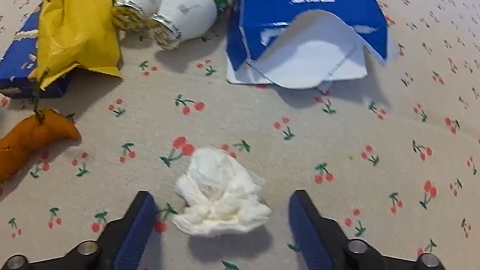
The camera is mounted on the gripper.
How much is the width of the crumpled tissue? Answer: ~36 millimeters
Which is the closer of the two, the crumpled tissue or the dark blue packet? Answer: the crumpled tissue
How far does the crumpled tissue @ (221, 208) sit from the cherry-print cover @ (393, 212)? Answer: ~96 millimeters
